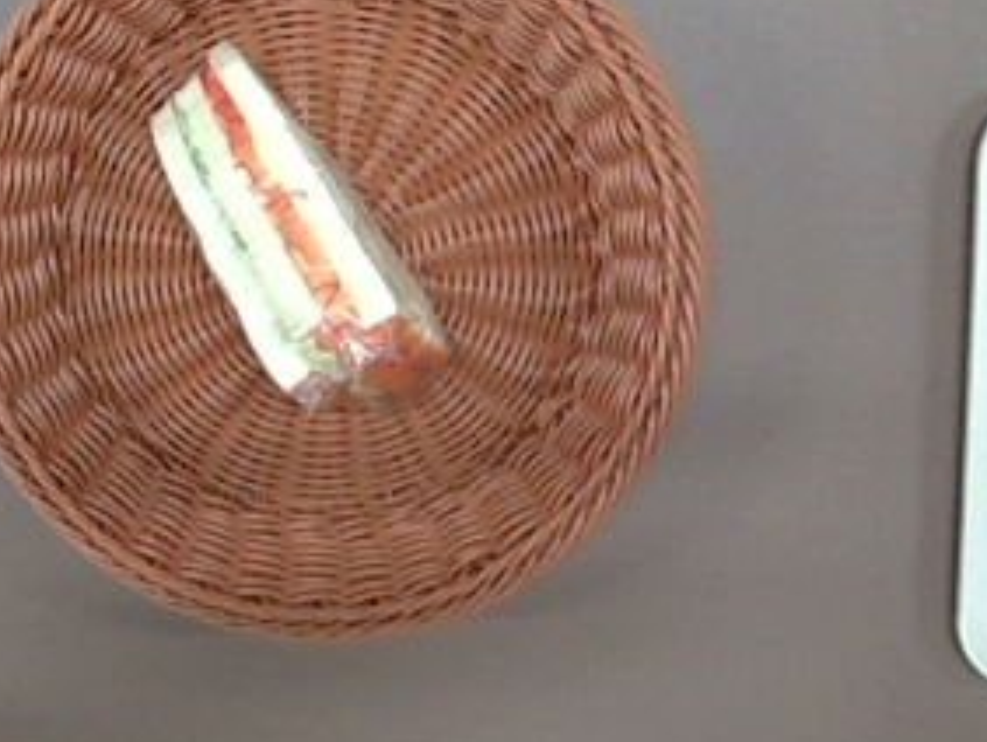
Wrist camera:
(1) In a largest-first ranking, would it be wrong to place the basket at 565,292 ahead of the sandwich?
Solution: No.
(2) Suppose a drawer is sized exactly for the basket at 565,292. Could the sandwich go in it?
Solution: Yes.
